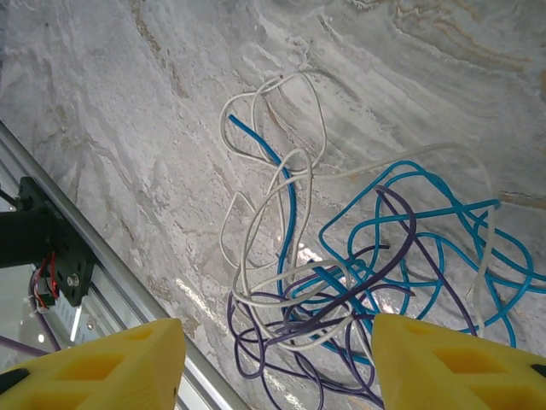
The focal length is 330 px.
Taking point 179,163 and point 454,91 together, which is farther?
point 179,163

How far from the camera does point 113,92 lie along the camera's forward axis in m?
0.310

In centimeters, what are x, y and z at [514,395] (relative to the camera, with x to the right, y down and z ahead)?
(4.3, 3.4, 5.9)

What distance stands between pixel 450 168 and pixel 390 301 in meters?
0.070

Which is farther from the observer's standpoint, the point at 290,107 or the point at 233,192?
the point at 233,192

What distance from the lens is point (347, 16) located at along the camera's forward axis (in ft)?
0.566

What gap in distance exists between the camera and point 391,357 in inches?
3.12

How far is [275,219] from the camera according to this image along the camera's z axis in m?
0.205

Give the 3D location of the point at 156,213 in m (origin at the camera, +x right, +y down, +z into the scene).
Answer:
(-0.098, 0.007, 0.278)

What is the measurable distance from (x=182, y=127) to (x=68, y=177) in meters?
0.204

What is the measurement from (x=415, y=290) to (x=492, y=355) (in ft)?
0.312

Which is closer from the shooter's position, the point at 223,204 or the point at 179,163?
the point at 223,204

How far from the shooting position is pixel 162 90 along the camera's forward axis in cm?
26.6

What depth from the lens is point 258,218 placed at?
0.696 ft

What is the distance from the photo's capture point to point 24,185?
1.398 ft

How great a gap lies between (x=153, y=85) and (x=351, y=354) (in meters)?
0.247

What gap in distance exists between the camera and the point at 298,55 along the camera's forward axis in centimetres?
19.1
